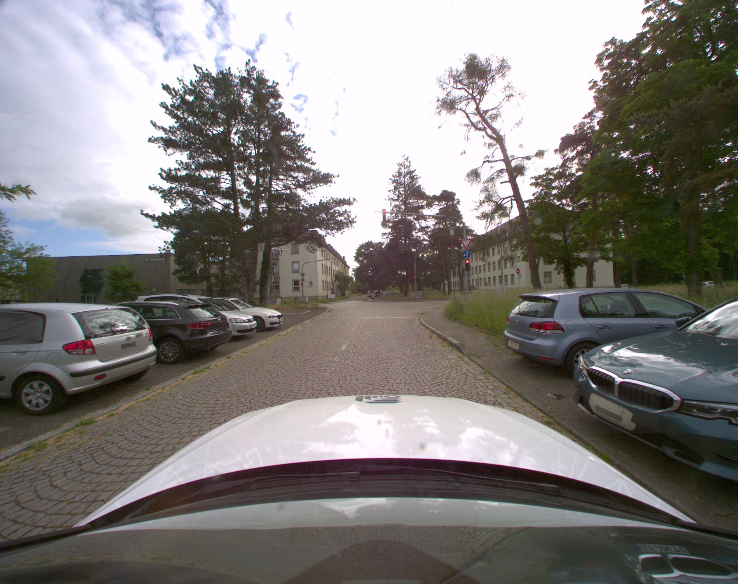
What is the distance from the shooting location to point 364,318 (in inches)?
623

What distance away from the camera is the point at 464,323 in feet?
35.5

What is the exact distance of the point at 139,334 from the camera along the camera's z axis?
4.79 meters

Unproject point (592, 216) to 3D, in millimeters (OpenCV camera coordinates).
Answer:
(16029, -5325, 20261)

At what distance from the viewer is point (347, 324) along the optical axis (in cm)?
1304

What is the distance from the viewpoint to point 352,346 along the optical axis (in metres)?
7.87

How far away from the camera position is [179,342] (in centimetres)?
644

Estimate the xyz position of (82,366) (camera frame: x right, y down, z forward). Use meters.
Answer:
(-4.18, 1.08, 3.96)

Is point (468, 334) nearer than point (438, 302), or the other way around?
point (468, 334)

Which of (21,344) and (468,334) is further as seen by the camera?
(468,334)

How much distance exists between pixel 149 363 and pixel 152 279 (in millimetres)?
61623

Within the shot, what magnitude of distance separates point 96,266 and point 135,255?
25.3 ft

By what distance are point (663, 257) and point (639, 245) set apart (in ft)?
5.23

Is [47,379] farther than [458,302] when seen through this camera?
No

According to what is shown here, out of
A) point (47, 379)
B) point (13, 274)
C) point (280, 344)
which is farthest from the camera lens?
point (13, 274)

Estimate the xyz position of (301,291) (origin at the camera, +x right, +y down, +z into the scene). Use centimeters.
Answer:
(-1391, 20, 5285)

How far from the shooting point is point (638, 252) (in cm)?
1952

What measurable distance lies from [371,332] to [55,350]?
789cm

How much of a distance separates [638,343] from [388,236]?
156 feet

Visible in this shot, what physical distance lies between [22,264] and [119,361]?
4325 centimetres

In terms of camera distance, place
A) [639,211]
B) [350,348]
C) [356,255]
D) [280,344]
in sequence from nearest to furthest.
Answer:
[350,348] → [280,344] → [639,211] → [356,255]

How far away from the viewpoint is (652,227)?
18.3 m

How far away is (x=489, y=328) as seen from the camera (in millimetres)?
8739
